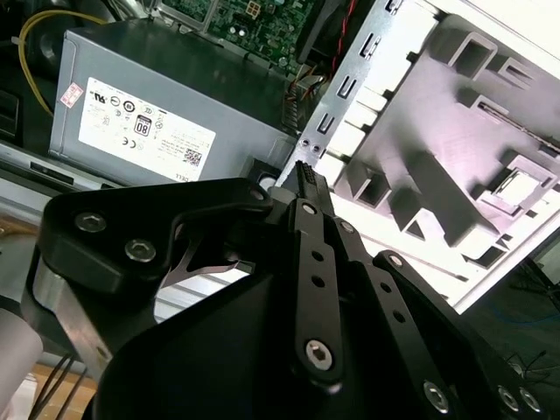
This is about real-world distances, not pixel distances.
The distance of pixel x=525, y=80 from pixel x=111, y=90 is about 35 centimeters.
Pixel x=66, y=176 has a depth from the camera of 22 centimeters.
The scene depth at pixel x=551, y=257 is 133 centimeters.
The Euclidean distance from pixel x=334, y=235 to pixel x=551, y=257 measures 160 centimeters.
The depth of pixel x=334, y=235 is 12 centimeters.
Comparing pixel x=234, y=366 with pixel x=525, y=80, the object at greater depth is pixel x=525, y=80.
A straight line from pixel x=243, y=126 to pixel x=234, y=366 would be 16 centimeters long.
